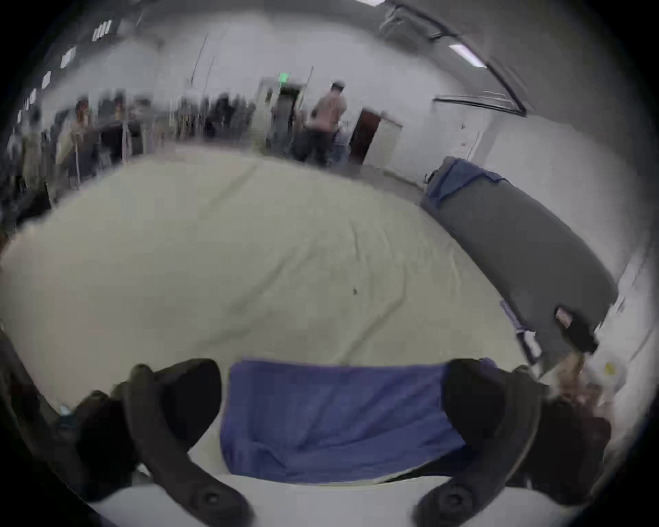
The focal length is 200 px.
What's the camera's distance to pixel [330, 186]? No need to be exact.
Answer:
83 cm.
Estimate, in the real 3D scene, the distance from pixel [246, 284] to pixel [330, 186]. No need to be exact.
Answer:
The distance is about 67 cm.
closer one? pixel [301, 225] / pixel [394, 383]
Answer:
Pixel [394, 383] is closest.
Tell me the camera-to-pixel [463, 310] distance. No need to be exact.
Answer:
I'd estimate 51 cm.
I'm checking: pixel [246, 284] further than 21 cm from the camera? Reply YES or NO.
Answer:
YES.
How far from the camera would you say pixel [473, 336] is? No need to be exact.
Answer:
Estimated at 43 cm.
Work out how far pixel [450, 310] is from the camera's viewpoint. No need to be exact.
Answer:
Roughly 48 cm.
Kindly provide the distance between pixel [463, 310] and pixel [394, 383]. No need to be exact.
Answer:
Around 40 cm.
